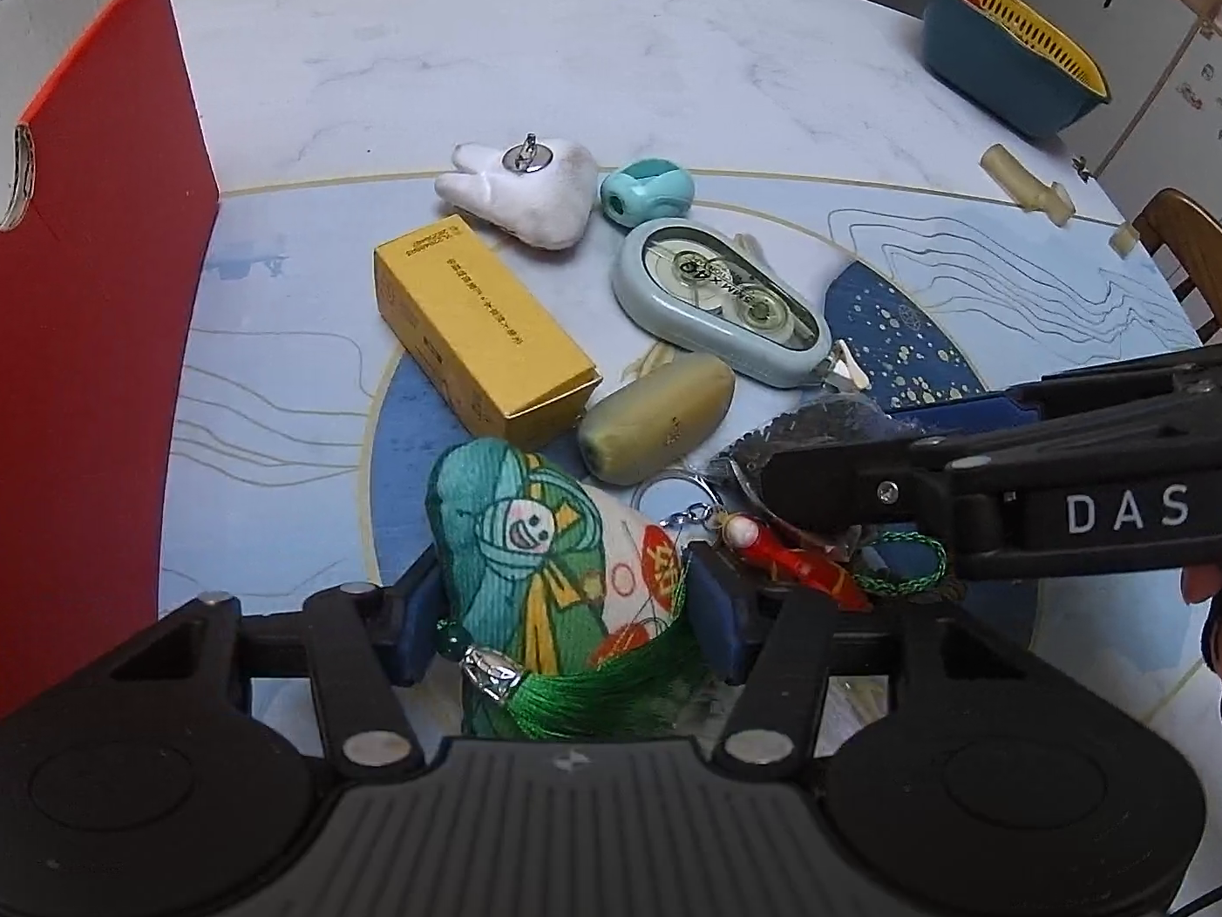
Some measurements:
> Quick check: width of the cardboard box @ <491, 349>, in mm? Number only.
38
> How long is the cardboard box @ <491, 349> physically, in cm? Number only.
7.6
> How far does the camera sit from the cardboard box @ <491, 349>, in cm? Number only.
17.2
